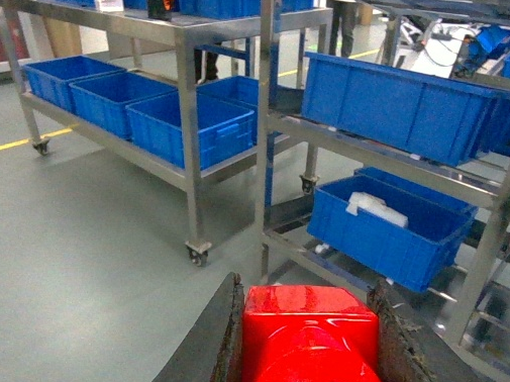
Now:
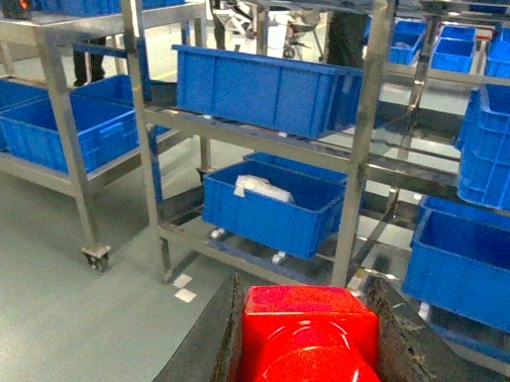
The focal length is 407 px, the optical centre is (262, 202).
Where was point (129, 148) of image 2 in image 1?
[241, 149]
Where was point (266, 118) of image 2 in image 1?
[398, 137]
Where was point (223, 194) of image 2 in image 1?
[334, 209]
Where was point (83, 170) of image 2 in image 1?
[198, 167]
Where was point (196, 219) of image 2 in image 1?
[299, 230]
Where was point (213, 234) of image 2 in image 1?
[317, 249]
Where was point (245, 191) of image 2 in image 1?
[359, 209]
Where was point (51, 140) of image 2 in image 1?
[172, 135]
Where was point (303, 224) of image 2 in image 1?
[419, 254]
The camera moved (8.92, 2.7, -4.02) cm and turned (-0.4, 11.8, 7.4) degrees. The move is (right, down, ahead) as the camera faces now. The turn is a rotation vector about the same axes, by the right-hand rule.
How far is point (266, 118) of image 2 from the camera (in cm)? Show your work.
Same point in image 1: (398, 137)
Lens distortion: small
Corrected for the turn = (398, 137) rotated by (0.4, -11.8, -7.4) degrees = (301, 126)
Parallax in x = 301 − 266 = 35 px
Pixels from centre = 301 − 262 = 39 px
Depth = (focal length × move right − pixels from centre × move ahead) ÷ parallax = (407 × 8.92 − 39 × (-4.02)) ÷ 35 = (3630.44 − (-156.78)) ÷ 35 = 3787.22 ÷ 35 = 108.2 cm
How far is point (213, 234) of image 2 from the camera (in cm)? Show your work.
Same point in image 1: (317, 249)
Lens distortion: small
Corrected for the turn = (317, 249) rotated by (0.4, -11.8, -7.4) degrees = (238, 244)
Parallax in x = 238 − 213 = 25 px
Pixels from centre = 238 − 262 = -24 px
Depth = (focal length × move right − pixels from centre × move ahead) ÷ parallax = (407 × 8.92 − (-24) × (-4.02)) ÷ 25 = (3630.44 − 96.48) ÷ 25 = 3533.96 ÷ 25 = 141.4 cm
